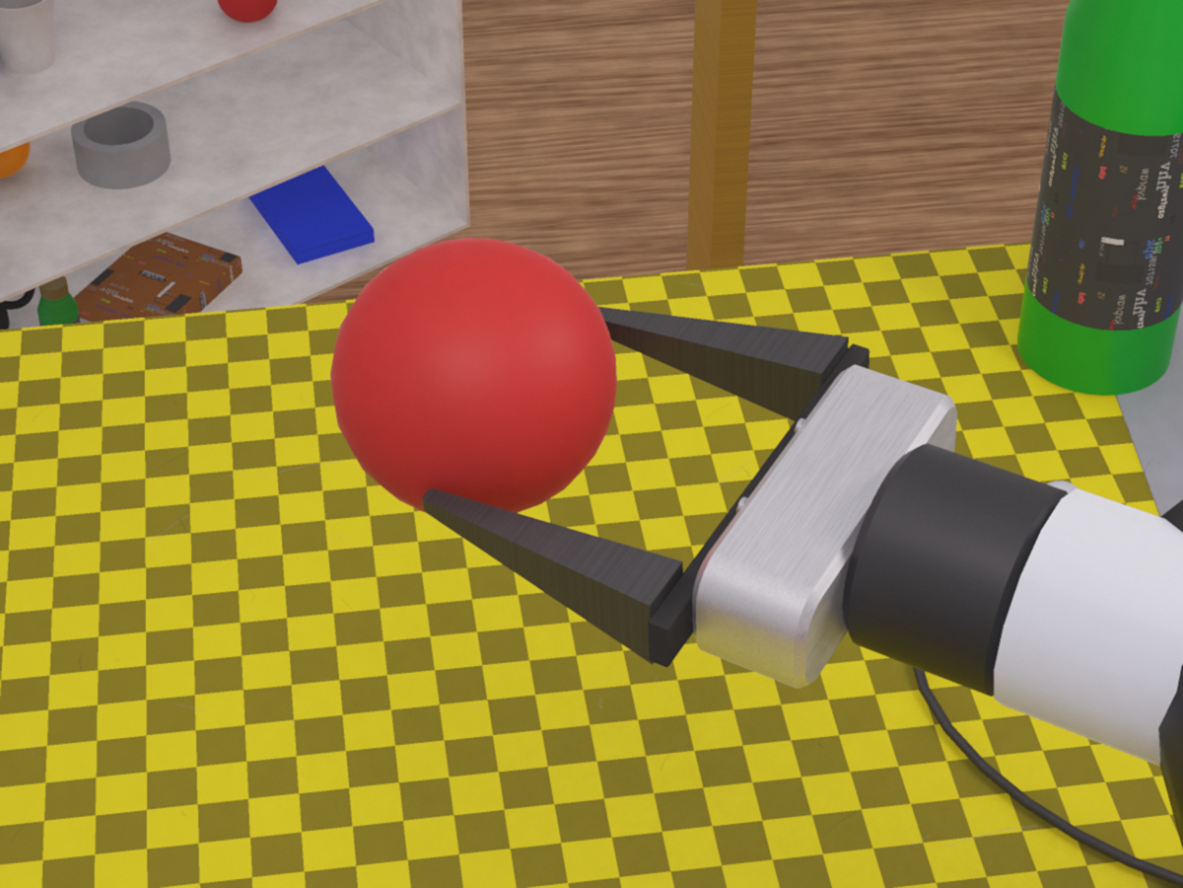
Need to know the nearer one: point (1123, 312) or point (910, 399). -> Point (910, 399).
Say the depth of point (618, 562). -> 62 centimetres.
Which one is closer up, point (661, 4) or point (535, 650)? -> Point (535, 650).
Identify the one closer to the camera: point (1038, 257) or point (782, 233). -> Point (1038, 257).
